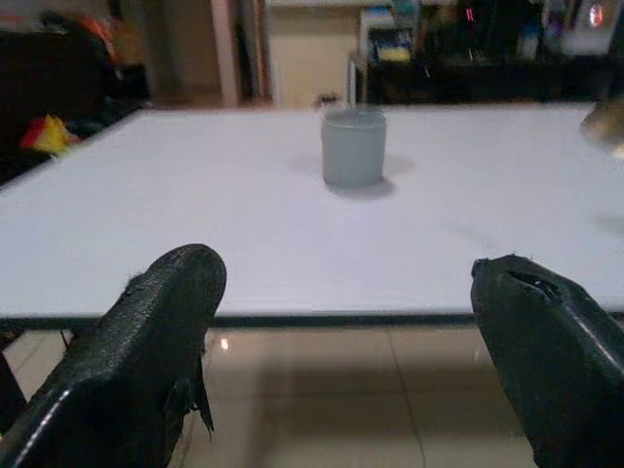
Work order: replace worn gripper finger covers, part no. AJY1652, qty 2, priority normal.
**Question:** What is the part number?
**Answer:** The part number is AJY1652.

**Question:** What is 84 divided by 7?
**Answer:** 84 divided by 7 is 12.

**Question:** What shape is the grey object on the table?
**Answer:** It is roughly cylindrical.

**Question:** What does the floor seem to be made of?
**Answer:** The floor seems to be made of glossy tiles.

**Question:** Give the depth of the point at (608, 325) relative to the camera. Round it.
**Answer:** 7 centimeters

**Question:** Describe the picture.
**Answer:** A small grey cylindrical object stands on a white tabletop, with two black gripper fingers in the foreground and a blurry, cluttered room behind.

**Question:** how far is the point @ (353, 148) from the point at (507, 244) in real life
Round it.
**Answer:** 19 centimeters

